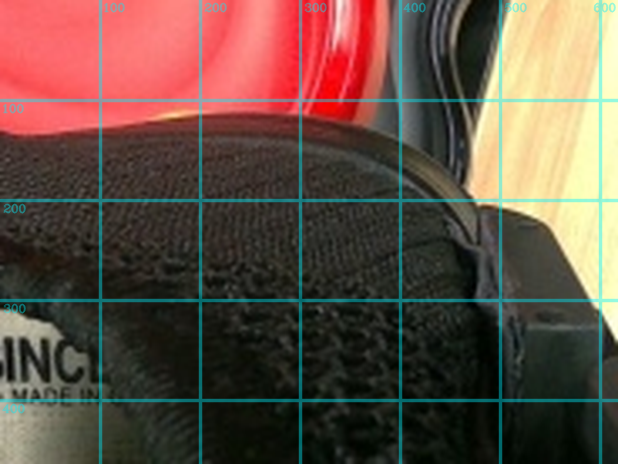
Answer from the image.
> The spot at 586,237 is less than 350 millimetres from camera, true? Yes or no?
No.
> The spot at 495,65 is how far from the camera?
495 millimetres.
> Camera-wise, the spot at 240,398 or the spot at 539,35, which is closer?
The spot at 240,398.
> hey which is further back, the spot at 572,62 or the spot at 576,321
The spot at 572,62.
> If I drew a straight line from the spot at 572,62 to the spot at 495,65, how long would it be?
52 millimetres.
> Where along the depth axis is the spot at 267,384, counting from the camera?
70 millimetres.
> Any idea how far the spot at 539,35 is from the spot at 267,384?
469 millimetres.
